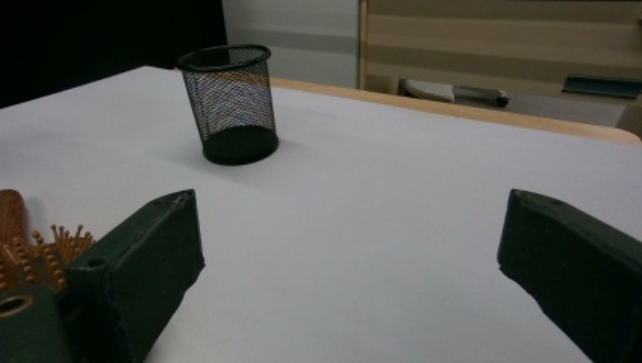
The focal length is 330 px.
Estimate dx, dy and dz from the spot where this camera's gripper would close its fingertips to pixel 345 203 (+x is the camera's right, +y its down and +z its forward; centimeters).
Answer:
(1.2, 1.2, 16.0)

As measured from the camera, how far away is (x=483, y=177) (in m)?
0.29

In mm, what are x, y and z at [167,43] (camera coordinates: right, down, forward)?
(-715, -646, 1530)

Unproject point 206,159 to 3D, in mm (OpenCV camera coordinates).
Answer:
(-118, -22, 342)

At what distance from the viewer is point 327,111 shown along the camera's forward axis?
1.429ft

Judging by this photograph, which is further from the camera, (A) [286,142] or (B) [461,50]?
(B) [461,50]

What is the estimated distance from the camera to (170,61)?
1.57 metres

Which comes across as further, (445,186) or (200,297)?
(445,186)

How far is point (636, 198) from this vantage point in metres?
0.26

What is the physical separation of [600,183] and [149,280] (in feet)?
1.13

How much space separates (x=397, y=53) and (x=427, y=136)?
1.18m

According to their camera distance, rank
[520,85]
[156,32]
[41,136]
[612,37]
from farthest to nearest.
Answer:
[156,32], [520,85], [612,37], [41,136]

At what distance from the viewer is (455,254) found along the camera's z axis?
221 mm

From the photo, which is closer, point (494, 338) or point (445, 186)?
point (494, 338)

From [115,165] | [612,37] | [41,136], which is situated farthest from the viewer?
[612,37]

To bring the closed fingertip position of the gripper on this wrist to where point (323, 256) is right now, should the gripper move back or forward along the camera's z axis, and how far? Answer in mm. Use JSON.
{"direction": "forward", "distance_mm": 113}

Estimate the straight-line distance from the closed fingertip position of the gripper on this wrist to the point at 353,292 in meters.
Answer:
0.11

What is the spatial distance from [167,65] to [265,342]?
5.545ft

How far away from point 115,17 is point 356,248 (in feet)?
5.19

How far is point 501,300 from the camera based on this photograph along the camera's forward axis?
0.19 metres

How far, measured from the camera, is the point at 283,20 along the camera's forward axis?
60.79 inches

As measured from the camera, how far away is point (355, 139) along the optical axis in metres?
0.36

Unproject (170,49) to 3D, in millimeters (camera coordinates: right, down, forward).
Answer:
(-707, -623, 1544)

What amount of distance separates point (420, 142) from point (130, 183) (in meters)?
0.29

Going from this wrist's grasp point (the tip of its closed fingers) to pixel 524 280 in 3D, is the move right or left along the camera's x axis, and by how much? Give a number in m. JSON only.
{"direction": "right", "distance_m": 0.044}

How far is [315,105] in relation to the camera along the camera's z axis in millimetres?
454

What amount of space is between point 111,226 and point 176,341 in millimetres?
130
